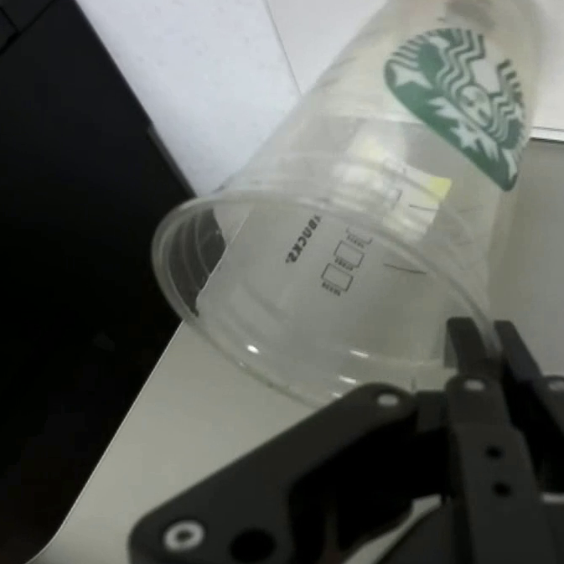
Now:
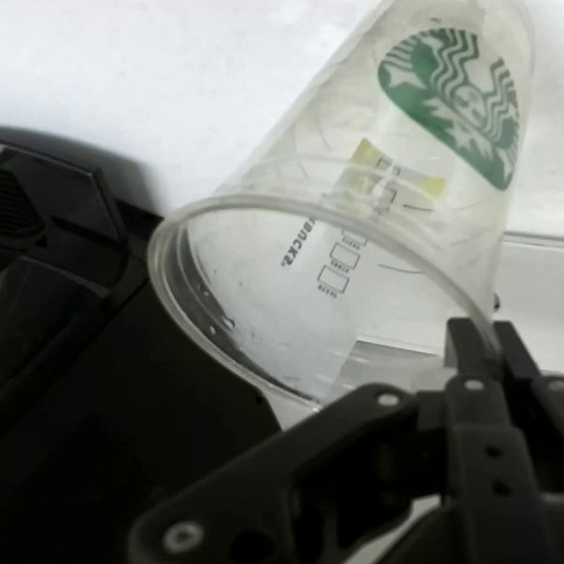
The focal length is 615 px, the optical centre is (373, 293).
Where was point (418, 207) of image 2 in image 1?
moved
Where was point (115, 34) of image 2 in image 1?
out of view
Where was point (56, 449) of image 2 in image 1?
out of view
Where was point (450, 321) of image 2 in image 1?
moved
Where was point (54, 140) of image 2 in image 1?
out of view
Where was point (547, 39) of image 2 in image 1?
out of view
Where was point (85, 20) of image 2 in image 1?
out of view
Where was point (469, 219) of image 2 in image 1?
moved
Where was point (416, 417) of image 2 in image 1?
on the gripper
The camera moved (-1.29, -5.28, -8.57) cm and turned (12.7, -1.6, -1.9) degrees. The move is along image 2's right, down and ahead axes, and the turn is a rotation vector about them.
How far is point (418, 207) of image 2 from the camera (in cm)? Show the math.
In image 1: it moved, so can't triangulate
Estimated depth ≈ 15.4 cm
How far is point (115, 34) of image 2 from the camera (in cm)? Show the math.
In image 1: out of view, so can't triangulate
Estimated depth ≈ 33.7 cm
